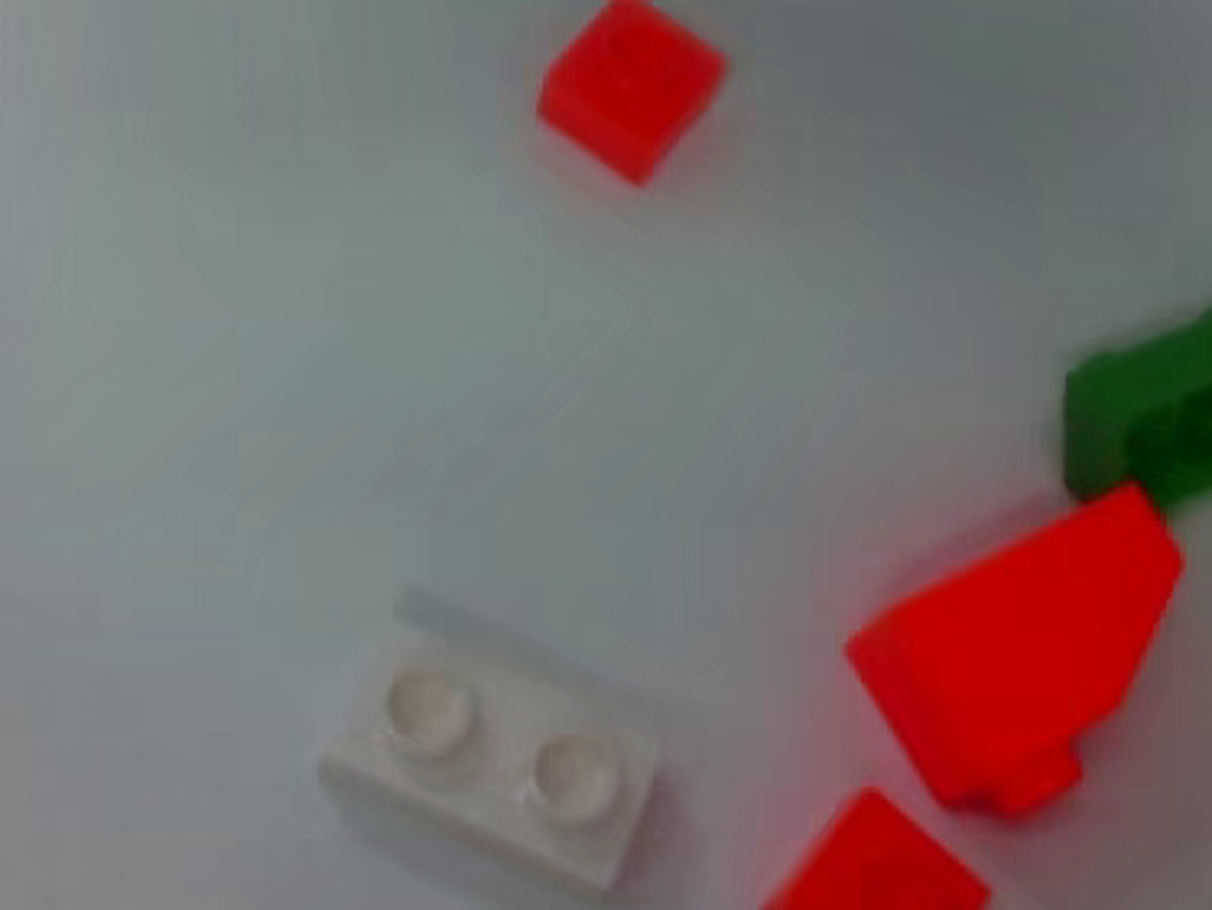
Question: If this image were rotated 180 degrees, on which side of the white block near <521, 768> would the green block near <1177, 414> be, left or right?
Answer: left

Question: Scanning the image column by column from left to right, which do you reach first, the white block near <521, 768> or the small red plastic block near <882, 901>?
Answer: the white block

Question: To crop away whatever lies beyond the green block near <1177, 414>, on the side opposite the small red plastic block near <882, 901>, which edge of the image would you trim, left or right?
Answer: right

